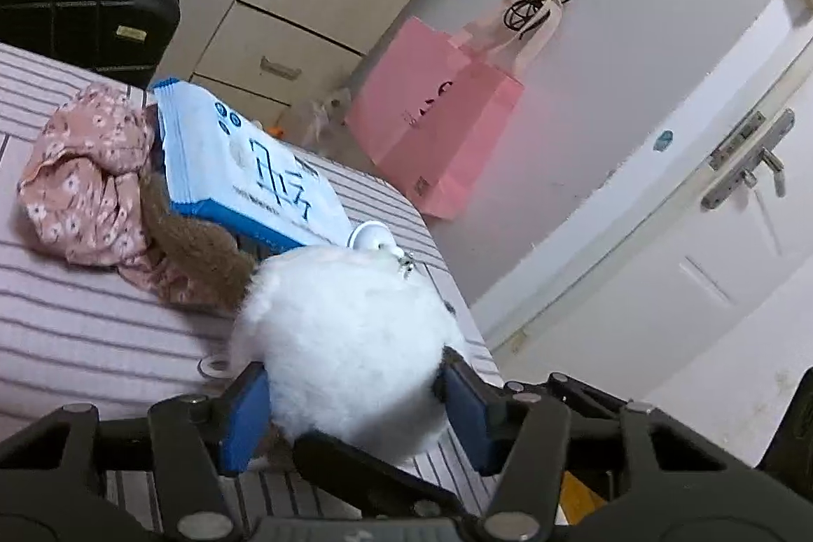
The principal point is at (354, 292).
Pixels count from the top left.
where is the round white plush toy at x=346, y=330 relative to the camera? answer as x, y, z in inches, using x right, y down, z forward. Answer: (-0.1, 0.9, 6.0)
